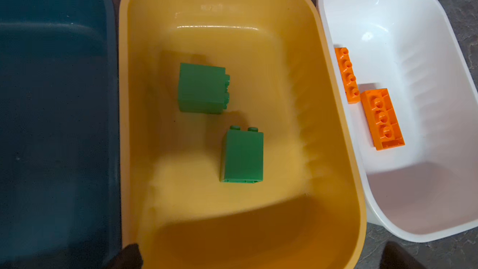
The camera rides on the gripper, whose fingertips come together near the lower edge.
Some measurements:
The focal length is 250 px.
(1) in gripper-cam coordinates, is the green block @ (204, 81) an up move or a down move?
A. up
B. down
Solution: A
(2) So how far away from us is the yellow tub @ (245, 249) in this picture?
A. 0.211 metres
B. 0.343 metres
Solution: A
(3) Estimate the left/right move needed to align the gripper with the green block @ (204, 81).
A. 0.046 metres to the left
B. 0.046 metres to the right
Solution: A
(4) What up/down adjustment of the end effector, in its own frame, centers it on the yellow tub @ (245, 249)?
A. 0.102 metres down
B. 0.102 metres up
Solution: A
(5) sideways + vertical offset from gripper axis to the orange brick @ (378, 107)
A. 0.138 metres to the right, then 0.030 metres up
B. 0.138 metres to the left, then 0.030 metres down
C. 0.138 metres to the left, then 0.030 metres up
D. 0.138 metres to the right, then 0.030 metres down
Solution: D
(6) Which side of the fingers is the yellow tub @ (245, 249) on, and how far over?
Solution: 0.012 metres to the left
